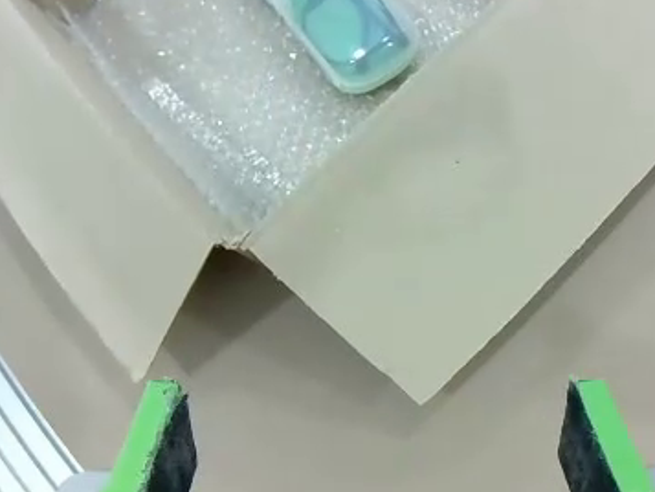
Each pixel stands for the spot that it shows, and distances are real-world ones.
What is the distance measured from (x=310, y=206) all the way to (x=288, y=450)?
0.525 ft

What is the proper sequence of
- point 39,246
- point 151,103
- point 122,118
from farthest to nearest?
point 151,103, point 39,246, point 122,118

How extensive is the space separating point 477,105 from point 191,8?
0.231 metres

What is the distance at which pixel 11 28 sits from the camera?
349mm

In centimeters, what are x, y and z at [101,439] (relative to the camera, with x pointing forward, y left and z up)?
(40.5, 14.9, -12.4)

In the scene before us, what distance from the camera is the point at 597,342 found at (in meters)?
0.359

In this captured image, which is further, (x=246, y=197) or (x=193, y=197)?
(x=246, y=197)

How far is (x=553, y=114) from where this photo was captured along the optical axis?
317 millimetres

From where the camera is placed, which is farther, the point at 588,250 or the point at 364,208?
the point at 588,250

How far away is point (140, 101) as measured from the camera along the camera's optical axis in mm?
422

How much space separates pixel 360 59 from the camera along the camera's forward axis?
38.1 cm

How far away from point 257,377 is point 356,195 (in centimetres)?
14.4

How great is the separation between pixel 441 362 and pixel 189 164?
0.611ft

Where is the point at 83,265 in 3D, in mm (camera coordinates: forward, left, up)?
(364, 140, -11)

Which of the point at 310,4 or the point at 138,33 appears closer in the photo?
the point at 310,4

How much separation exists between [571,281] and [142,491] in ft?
1.027

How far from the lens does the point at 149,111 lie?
0.419m

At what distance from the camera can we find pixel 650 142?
33.0 cm

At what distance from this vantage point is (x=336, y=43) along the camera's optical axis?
1.259ft

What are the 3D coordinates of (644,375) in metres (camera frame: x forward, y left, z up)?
(0.351, -0.182, -0.077)

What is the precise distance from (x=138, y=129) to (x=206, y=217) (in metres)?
0.081

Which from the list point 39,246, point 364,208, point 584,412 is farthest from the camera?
point 39,246

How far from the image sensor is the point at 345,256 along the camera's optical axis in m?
0.313
